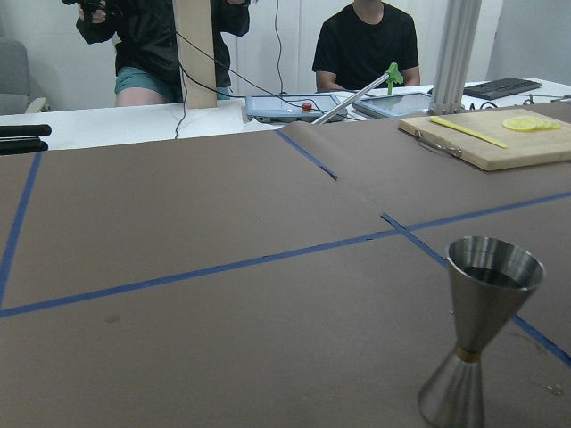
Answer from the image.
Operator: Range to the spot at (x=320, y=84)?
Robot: 75.9 in.
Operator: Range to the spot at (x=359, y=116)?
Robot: 50.2 in.
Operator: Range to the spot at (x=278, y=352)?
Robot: 12.3 in.
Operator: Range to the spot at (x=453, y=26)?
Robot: 32.0 in.
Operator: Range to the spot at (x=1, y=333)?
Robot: 12.6 in.
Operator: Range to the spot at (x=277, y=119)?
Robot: 46.6 in.
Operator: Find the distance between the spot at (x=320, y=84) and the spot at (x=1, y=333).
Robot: 70.8 in.
